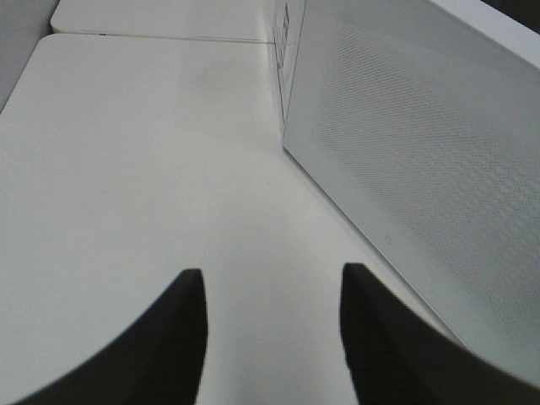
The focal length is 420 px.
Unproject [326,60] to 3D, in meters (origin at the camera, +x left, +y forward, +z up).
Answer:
(-0.054, 0.383, 0.114)

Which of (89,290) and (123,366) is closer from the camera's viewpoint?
(123,366)

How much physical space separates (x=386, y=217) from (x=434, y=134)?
0.359 ft

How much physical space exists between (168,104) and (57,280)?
0.858ft

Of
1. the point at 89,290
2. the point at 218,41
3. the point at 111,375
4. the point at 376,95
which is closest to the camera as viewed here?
the point at 111,375

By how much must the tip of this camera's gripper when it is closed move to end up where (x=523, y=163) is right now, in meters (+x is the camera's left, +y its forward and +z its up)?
(-0.158, 0.139, 0.045)

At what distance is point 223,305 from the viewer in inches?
15.10

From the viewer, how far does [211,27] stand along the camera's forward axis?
2.200 ft

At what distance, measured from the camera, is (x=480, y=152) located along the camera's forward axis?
0.282 m

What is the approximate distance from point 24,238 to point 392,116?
0.362m

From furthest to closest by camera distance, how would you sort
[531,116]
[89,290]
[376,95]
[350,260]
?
[350,260], [89,290], [376,95], [531,116]

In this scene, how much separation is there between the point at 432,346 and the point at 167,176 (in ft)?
1.388

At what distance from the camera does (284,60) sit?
0.526 m

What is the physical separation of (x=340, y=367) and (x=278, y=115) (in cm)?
32.1

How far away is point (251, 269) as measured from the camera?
0.410 m

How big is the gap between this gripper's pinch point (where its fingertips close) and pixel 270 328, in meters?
0.272

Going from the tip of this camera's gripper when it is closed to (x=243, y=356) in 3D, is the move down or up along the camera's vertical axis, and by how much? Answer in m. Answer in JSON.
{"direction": "down", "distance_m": 0.115}

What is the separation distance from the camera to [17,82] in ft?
1.824

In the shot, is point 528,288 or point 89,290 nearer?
point 528,288

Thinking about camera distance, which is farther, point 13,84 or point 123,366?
point 13,84

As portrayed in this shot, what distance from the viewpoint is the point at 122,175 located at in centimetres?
46.8

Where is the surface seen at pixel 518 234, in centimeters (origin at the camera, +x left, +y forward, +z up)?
(-16.8, 28.2, -3.4)

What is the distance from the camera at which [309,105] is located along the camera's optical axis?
17.09 inches

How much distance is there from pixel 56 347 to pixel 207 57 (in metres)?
0.431

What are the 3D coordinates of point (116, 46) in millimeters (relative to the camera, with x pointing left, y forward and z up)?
(224, 618, 203)

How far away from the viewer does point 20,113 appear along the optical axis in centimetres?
51.6

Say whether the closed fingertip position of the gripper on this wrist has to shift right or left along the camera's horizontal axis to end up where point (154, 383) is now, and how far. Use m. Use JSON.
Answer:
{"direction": "left", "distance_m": 0.022}
